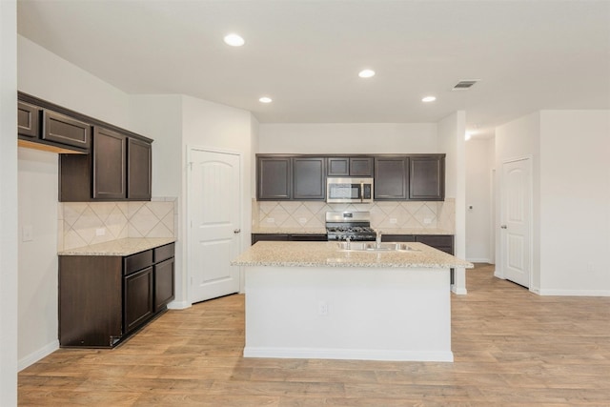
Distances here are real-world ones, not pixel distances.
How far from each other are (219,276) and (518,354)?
3556 millimetres

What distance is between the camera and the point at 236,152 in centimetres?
477

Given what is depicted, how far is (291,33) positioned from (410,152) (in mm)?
3665

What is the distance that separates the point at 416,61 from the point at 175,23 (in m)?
2.15

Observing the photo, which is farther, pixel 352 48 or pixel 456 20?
pixel 352 48

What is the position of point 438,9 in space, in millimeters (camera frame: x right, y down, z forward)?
(932, -1353, 2242)

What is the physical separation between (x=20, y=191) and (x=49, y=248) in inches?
23.1

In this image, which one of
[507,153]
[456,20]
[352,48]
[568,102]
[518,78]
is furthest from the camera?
[507,153]

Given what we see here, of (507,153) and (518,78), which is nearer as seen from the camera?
(518,78)

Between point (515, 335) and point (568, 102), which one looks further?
point (568, 102)

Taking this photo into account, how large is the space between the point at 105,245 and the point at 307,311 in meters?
2.30

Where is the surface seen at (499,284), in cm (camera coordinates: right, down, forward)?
(326, 135, 539)

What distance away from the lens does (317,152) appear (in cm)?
571

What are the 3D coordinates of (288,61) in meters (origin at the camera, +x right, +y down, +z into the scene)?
(-0.16, -1.38, 3.12)

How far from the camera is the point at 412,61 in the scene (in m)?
3.10

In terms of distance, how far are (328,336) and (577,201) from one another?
446cm

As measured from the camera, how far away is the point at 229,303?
435cm

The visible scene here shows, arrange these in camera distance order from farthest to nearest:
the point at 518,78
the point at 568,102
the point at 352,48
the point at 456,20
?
the point at 568,102
the point at 518,78
the point at 352,48
the point at 456,20

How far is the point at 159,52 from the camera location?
2.97 m

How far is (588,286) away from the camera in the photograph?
4.78 metres

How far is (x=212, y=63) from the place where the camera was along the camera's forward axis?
10.4 feet

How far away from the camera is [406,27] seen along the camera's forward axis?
8.14 ft

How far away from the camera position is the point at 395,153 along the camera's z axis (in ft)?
17.9
